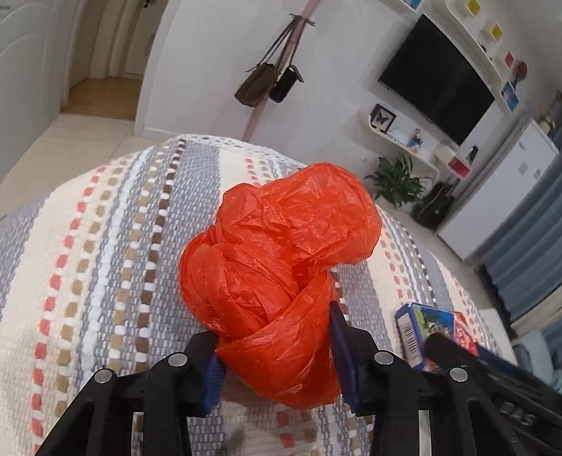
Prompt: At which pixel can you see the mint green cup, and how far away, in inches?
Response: Not in the image

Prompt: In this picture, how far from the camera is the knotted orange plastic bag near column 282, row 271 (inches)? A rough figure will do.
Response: 4

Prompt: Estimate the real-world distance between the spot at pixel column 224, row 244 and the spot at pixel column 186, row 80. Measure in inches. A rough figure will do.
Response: 63

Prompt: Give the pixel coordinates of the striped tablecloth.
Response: column 86, row 288

